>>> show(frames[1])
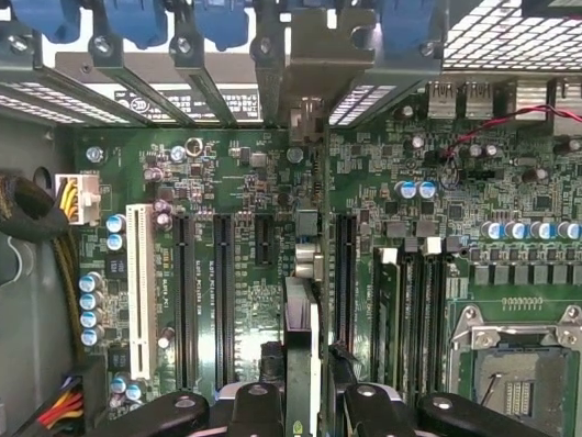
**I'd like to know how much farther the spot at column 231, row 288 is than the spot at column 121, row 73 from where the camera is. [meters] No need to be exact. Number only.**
0.11

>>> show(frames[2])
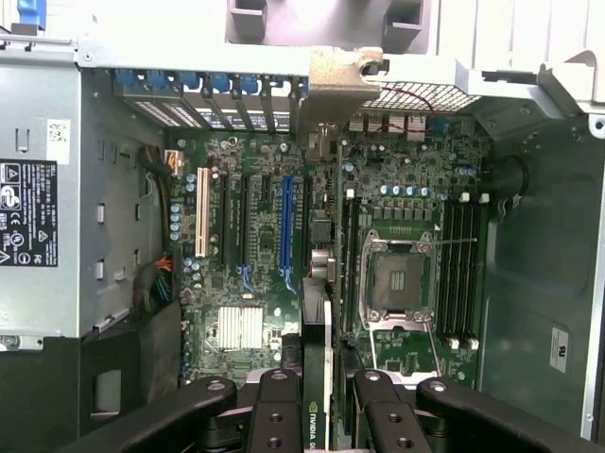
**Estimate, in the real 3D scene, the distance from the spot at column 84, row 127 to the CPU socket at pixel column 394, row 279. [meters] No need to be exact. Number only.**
0.30

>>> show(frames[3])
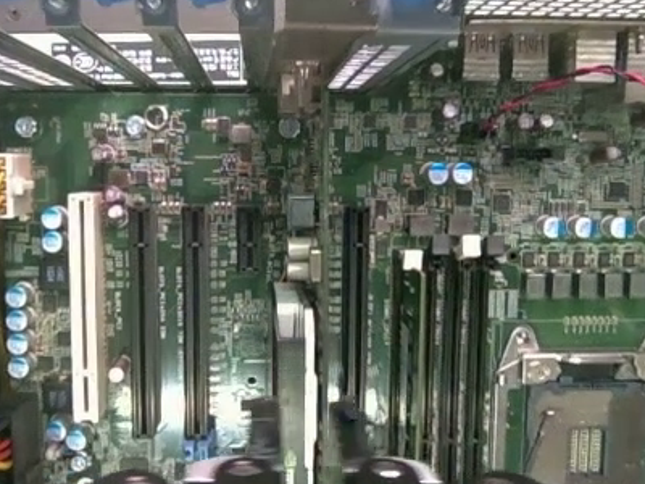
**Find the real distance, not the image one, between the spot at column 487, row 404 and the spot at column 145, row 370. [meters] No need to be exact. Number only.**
0.14

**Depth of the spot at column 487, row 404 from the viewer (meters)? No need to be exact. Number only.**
0.26

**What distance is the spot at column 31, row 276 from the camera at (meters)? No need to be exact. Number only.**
0.24

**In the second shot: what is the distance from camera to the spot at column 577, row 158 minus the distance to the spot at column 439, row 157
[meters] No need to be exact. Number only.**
-0.12

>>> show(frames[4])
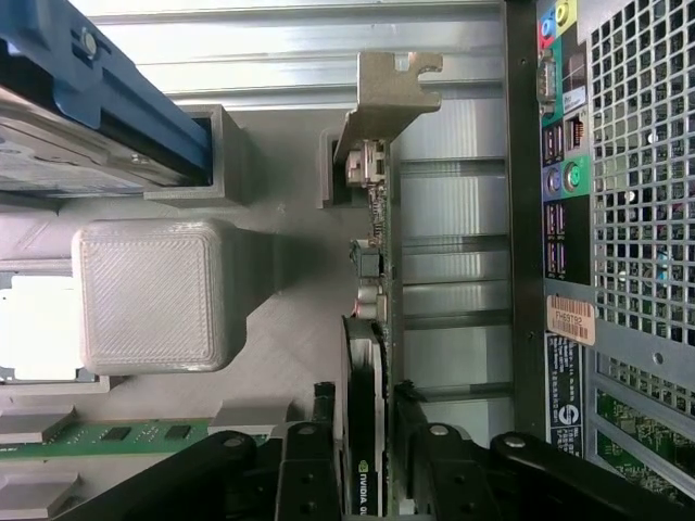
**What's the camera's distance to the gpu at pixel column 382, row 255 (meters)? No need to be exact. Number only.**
0.15

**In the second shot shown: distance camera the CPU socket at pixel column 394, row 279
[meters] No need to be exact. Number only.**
0.38

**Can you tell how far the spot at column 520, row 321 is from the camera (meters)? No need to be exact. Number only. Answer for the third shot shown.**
0.26

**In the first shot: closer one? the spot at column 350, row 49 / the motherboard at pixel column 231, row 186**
spot at column 350, row 49

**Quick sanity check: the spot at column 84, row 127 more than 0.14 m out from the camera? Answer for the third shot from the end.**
yes

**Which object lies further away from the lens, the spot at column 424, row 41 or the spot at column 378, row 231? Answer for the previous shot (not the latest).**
spot at column 378, row 231

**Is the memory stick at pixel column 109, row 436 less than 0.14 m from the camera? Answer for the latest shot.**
no

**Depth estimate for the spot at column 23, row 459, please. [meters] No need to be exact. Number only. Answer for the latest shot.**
0.19

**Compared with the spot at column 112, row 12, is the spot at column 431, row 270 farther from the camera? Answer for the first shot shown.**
yes

